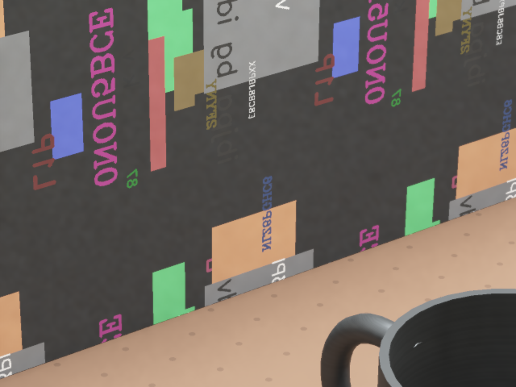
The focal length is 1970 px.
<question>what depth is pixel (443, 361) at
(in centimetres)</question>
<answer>64.4</answer>
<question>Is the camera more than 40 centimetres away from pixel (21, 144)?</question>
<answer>yep</answer>
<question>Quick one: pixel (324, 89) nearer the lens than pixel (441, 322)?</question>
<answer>nope</answer>
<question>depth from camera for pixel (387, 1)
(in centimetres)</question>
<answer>78.1</answer>
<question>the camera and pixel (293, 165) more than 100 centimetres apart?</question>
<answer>nope</answer>
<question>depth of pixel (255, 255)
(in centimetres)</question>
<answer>79.3</answer>
